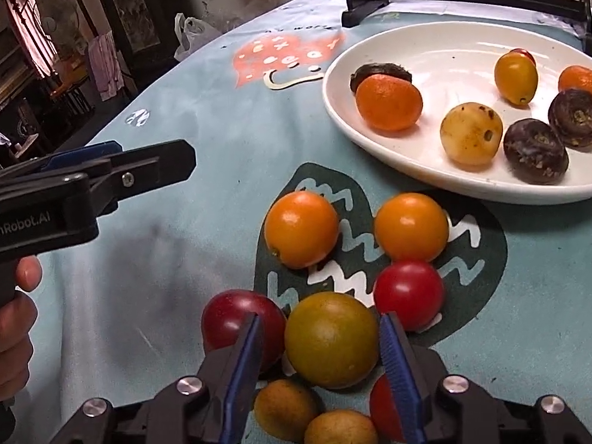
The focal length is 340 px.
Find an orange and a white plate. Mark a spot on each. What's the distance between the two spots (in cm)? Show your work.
Orange: at (299, 222), depth ≈ 15.9 cm
White plate: at (451, 59), depth ≈ 27.7 cm
Offset across the image ≈ 21.4 cm
Depth offset = 27.7 - 15.9 = 11.8 cm
Distance = √(offset across the image² + depth offset²) = √(21.4² + 11.8²) = 24.4 cm
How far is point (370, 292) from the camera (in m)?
0.16
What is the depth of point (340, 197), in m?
0.20
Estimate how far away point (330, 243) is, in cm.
16.6
